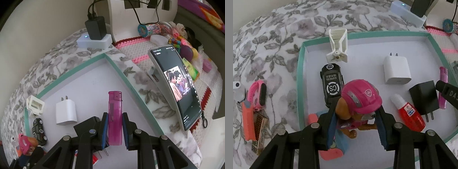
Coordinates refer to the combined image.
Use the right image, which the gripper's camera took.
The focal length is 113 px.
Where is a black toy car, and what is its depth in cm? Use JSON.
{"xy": [331, 84], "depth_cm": 15.7}
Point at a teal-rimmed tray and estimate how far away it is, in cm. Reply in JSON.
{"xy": [300, 66], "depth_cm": 17.5}
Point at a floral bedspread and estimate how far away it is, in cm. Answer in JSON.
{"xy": [272, 41], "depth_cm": 23.2}
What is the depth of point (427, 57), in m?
0.23
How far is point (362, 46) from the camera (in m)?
0.23
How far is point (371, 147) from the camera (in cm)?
14.5
